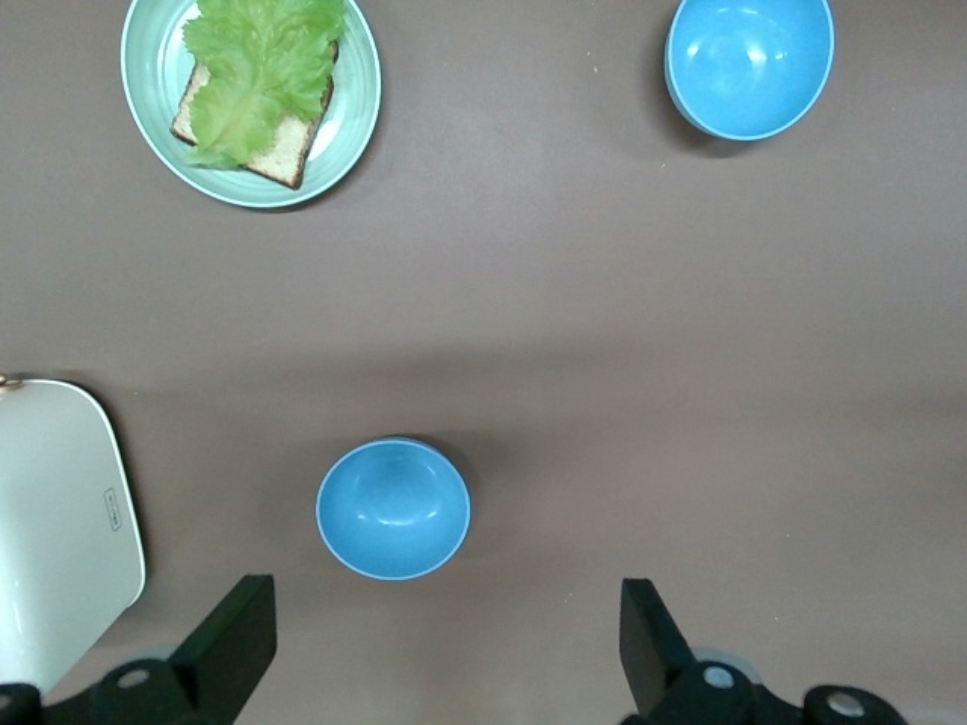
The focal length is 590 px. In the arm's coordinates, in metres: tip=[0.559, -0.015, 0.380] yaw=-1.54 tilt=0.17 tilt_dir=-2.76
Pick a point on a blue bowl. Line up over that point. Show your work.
Blue bowl: pixel (395, 502)
Going straight down, the gripper lands at: (452, 336)
Offset right in the image ≈ -0.060 m
Offset up in the image ≈ -0.156 m
Image right, in the arm's axes = (cos(yaw), sin(yaw)) = (cos(-1.54), sin(-1.54)) = (0.031, -1.000)
Image up, in the arm's axes = (-sin(yaw), cos(yaw)) = (1.000, 0.031)
Move = offset right * image right + offset up * image up = -0.060 * (0.031, -1.000) + (-0.156) * (1.000, 0.031) = (-0.158, 0.055) m
Target = tip + move = (0.559, -0.015) + (-0.158, 0.055) = (0.401, 0.040) m
Distance to move = sqrt((-0.158)^2 + 0.055^2) = 0.167 m
Lined up before the move (within 0.02 m)? 0.167 >= 0.02, so no
